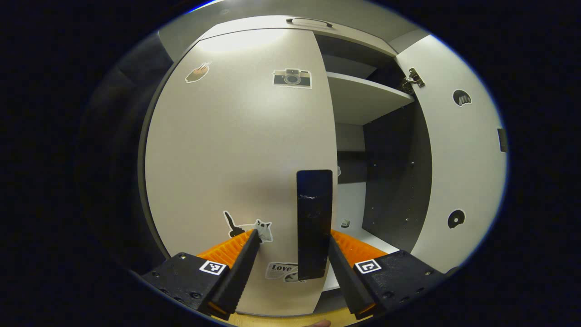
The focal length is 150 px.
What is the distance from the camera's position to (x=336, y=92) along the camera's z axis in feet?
0.832

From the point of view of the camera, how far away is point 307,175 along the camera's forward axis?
0.111 meters

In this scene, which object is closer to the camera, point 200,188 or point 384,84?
point 200,188

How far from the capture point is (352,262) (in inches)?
2.79

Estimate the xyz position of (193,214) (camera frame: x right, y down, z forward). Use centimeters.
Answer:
(-10.9, 6.3, 12.9)

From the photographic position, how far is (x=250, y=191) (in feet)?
0.454

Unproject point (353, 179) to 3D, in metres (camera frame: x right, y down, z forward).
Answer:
(0.220, 0.054, 0.461)

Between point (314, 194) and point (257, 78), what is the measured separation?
0.517 feet

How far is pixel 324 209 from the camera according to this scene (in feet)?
0.373

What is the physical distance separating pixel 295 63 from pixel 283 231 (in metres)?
0.237

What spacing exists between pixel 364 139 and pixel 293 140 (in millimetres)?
416

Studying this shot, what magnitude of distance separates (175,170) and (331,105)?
0.649 feet

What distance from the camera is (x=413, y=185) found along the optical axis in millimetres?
240

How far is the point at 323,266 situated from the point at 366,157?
1.451 feet

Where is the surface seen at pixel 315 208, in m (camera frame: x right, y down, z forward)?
(0.021, 0.040, 0.113)

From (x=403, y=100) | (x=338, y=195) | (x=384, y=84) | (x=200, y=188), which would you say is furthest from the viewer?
(x=338, y=195)

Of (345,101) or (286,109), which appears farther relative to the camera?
(345,101)

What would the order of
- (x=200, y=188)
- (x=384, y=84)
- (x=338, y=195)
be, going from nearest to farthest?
(x=200, y=188) → (x=384, y=84) → (x=338, y=195)

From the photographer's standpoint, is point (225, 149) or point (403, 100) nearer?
point (225, 149)

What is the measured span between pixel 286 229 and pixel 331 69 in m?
0.482

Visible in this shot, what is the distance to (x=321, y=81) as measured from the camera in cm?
15.1

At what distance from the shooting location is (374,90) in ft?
0.722

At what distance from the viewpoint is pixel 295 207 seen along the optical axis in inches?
5.65
